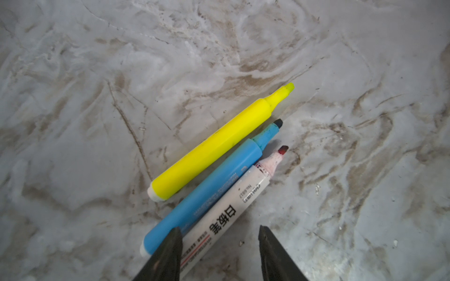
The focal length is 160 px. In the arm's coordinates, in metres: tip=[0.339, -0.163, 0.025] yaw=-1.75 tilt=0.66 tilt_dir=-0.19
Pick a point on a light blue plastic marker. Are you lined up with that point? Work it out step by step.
Light blue plastic marker: at (207, 192)
Where the gripper would land if lowered vertically: (222, 233)
Error right in the image ≈ -0.009 m
Error up in the image ≈ 0.024 m
Image right, in the arm's axes = (cos(yaw), sin(yaw)) = (cos(-1.75), sin(-1.75)) = (-0.178, -0.984)
Image up, in the arm's axes = (-sin(yaw), cos(yaw)) = (0.984, -0.178)
Move = error right * image right + error up * image up = -0.009 * (-0.178, -0.984) + 0.024 * (0.984, -0.178) = (0.025, 0.005) m
Target = tip + move = (0.339, -0.163) + (0.025, 0.005) = (0.364, -0.158) m
Length of the move = sqrt(0.025^2 + 0.005^2) = 0.025 m
Lined up (within 0.02 m)? 0.025 >= 0.02, so no
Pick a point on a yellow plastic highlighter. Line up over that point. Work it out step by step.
Yellow plastic highlighter: at (219, 143)
Where the gripper would land if lowered vertically: (222, 233)
Error right in the image ≈ -0.002 m
Error up in the image ≈ 0.054 m
Image right, in the arm's axes = (cos(yaw), sin(yaw)) = (cos(-1.75), sin(-1.75)) = (-0.178, -0.984)
Image up, in the arm's axes = (-sin(yaw), cos(yaw)) = (0.984, -0.178)
Move = error right * image right + error up * image up = -0.002 * (-0.178, -0.984) + 0.054 * (0.984, -0.178) = (0.053, -0.008) m
Target = tip + move = (0.339, -0.163) + (0.053, -0.008) = (0.392, -0.171) m
Length of the move = sqrt(0.053^2 + (-0.008)^2) = 0.054 m
Lined up before the move (within 0.02 m)? 0.054 >= 0.02, so no
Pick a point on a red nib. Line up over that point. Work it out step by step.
Red nib: at (283, 150)
Where the gripper would land if lowered vertically: (222, 233)
Error right in the image ≈ 0.045 m
Error up in the image ≈ 0.051 m
Image right, in the arm's axes = (cos(yaw), sin(yaw)) = (cos(-1.75), sin(-1.75)) = (-0.178, -0.984)
Image up, in the arm's axes = (-sin(yaw), cos(yaw)) = (0.984, -0.178)
Move = error right * image right + error up * image up = 0.045 * (-0.178, -0.984) + 0.051 * (0.984, -0.178) = (0.042, -0.053) m
Target = tip + move = (0.339, -0.163) + (0.042, -0.053) = (0.381, -0.216) m
Length of the move = sqrt(0.042^2 + (-0.053)^2) = 0.068 m
Lined up before the move (within 0.02 m)? 0.068 >= 0.02, so no
